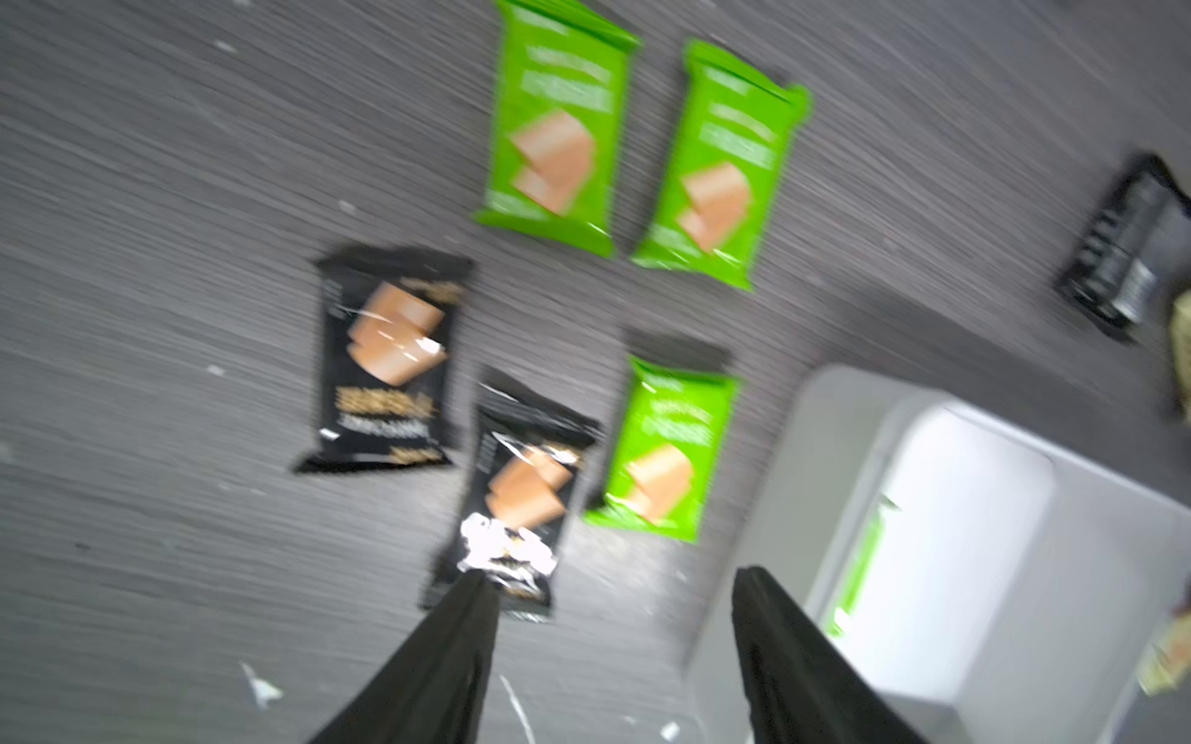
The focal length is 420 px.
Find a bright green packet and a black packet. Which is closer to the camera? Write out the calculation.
Bright green packet: at (680, 404), depth ≈ 17.5 cm
Black packet: at (391, 290), depth ≈ 14.4 cm
Depths: 14.4 < 17.5
Closer to the camera: black packet
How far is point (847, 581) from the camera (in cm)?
16.2
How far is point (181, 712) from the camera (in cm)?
16.6
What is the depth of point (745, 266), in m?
0.172
